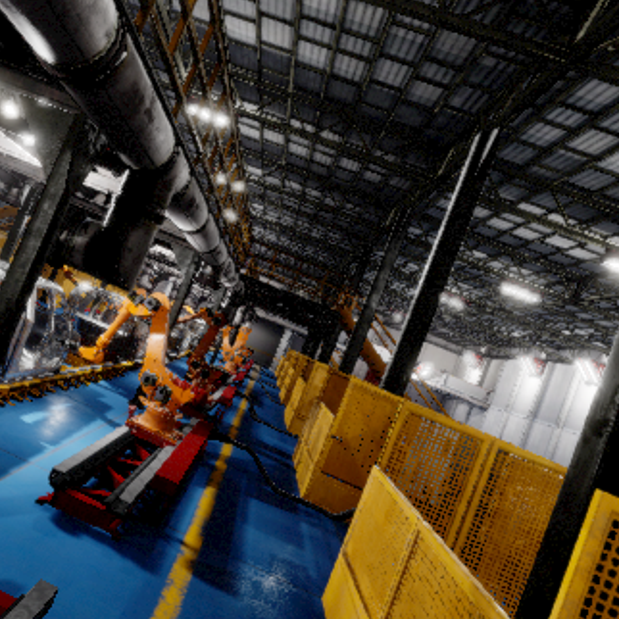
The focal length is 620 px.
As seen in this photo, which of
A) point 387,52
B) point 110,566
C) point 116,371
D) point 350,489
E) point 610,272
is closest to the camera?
point 110,566

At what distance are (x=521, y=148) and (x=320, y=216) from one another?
16.2 metres

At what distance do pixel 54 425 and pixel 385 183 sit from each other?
670 inches

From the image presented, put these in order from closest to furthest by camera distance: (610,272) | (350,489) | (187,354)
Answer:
(350,489) → (610,272) → (187,354)

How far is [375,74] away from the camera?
14942 mm

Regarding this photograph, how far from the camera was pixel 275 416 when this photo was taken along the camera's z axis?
21211mm

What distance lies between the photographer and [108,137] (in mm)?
4249

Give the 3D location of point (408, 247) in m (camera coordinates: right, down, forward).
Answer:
(4.64, -3.19, 31.65)

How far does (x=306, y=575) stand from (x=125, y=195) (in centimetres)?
474

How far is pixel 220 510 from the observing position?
8.15 meters

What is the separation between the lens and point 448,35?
1242cm

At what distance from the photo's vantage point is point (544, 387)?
4376 centimetres

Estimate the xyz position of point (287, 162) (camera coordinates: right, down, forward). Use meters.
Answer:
(-1.03, -5.96, 24.64)

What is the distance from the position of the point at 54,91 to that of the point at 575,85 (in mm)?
11039

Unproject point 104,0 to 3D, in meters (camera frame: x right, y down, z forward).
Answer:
(-1.01, -1.52, 2.82)

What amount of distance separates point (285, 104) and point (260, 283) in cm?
684

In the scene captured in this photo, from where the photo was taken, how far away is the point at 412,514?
510 cm

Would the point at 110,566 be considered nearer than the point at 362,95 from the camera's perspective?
Yes

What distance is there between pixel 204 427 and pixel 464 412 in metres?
50.0

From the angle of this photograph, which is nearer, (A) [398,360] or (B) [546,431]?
(A) [398,360]

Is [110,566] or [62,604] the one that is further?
[110,566]

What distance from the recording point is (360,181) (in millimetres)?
23805

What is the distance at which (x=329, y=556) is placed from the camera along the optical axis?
839cm
